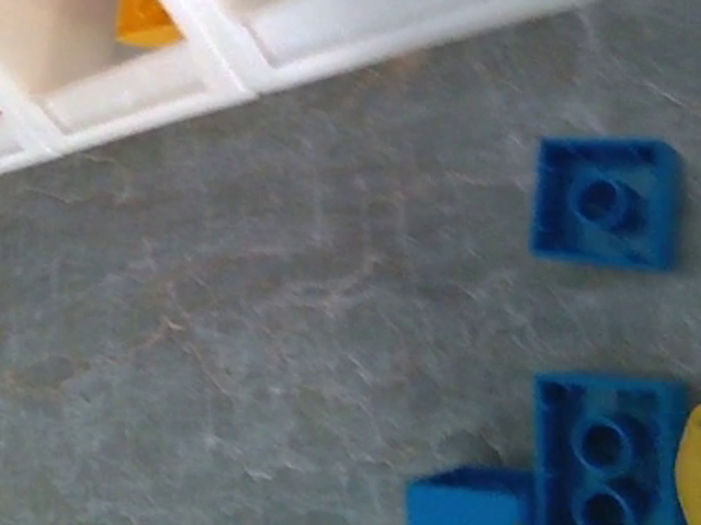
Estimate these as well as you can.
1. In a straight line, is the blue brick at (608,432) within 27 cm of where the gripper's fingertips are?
Yep
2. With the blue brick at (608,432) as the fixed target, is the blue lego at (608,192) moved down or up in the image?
Down
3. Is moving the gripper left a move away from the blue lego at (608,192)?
Yep
